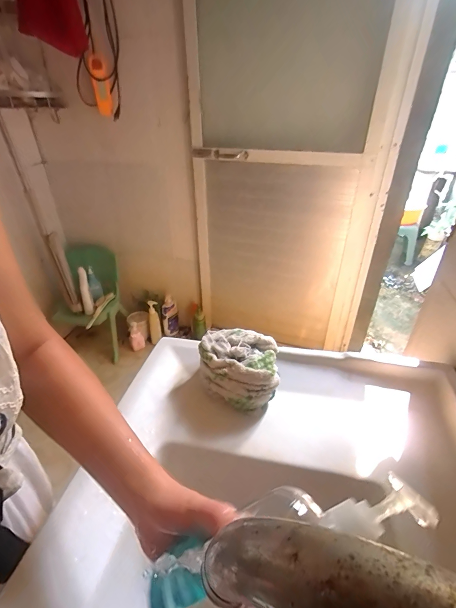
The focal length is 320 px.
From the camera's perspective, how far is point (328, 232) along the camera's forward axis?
1.30 meters

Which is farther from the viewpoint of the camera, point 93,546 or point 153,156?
point 153,156

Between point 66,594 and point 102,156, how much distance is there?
161.1cm

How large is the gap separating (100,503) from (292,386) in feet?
0.94

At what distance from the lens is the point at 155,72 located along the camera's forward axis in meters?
1.22

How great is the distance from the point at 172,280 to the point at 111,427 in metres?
1.41

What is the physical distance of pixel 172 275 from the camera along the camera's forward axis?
5.426ft

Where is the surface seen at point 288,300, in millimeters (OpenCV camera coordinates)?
(297, -17, 1538)

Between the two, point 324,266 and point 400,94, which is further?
point 324,266

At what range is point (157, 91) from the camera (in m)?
1.25

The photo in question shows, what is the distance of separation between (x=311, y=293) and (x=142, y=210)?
92.0cm

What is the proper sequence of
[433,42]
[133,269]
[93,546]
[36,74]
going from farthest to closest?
[133,269] → [36,74] → [433,42] → [93,546]

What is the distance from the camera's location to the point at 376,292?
1422 millimetres

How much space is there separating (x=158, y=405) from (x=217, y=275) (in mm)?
1227

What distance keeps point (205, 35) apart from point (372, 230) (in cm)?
98.4

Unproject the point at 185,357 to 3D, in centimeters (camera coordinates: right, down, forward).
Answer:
(-7.2, 8.9, 52.7)

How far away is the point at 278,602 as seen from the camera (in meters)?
0.08

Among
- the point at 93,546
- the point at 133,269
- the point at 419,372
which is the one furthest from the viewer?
the point at 133,269

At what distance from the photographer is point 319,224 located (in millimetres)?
1291

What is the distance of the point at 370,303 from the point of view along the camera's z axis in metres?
1.46

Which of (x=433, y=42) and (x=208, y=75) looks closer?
(x=433, y=42)

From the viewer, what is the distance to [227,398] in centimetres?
44.1

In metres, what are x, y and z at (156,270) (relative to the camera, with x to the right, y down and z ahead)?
(-0.382, -0.177, 1.685)
